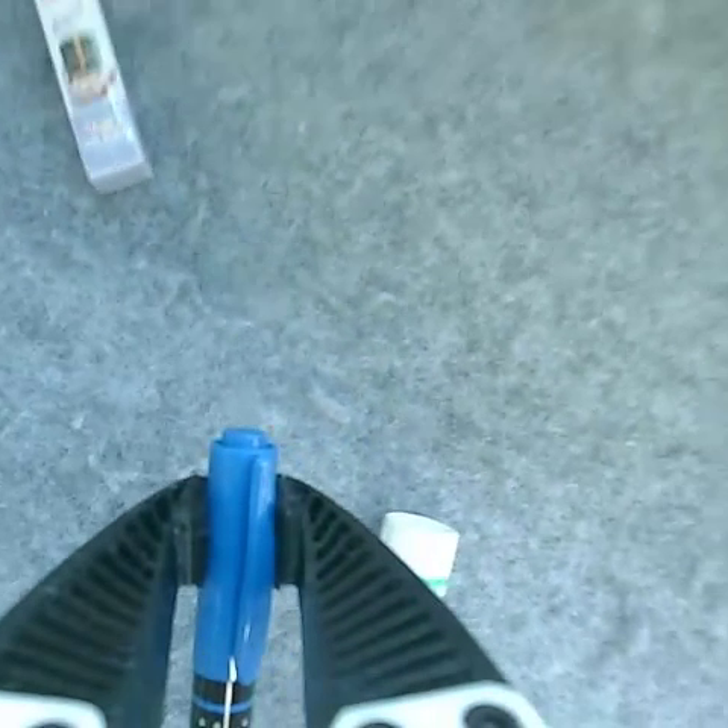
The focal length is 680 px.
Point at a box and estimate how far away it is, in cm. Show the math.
Position in the image: (91, 96)
Edge pixels: (63, 99), (123, 81)
Span in pixels = √((123 − 63)² + (99 − 81)²) = 63 px
Physical span ≈ 1.7 cm
Depth = focal length × physical span / span in pixels = 680 × 1.7 / 63 = 18.3 cm
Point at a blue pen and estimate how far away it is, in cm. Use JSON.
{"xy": [240, 561], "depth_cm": 12.2}
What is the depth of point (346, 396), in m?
0.193
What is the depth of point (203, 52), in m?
0.192
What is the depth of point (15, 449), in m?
0.194
